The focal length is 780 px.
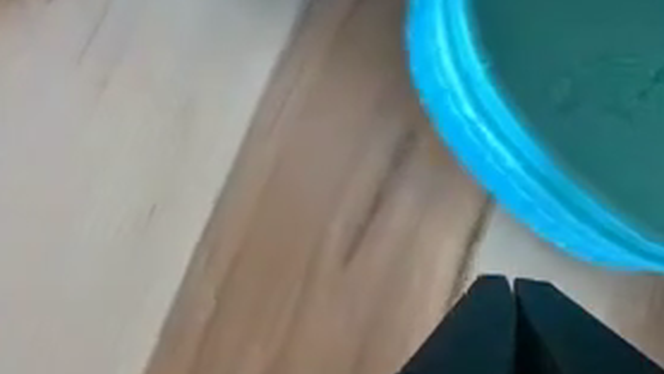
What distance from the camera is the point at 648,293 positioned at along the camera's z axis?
13.5 cm

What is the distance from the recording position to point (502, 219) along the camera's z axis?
133mm

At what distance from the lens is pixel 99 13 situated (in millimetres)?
127

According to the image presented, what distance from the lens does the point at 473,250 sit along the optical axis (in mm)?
131

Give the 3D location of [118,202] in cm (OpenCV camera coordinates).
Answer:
(-3.2, 0.2, 12.5)

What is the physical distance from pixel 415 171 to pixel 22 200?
0.06 metres

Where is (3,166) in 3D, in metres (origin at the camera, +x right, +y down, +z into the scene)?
(-0.048, -0.003, 0.123)

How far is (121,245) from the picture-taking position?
0.408 feet

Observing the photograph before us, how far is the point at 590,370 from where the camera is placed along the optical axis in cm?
7.3

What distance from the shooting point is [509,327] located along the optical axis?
0.09 metres

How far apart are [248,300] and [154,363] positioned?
0.054 ft

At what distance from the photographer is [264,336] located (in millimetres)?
126

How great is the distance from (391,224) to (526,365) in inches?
1.88

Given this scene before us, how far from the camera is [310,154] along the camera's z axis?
129 mm

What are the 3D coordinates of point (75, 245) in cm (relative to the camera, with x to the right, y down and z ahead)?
(-3.8, 0.9, 12.3)

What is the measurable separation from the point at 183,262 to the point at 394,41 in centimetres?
5.0
